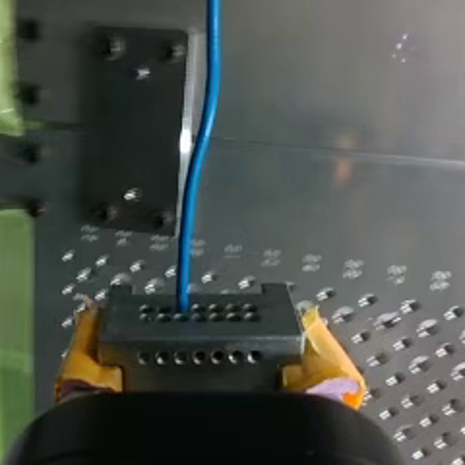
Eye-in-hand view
What width must the gripper clear to close on the black bracket at pixel (132, 117)?
=> 5.4cm.
How far away does the black bracket at pixel (132, 117) sit from the point where this was shot?
=> 28.9cm.
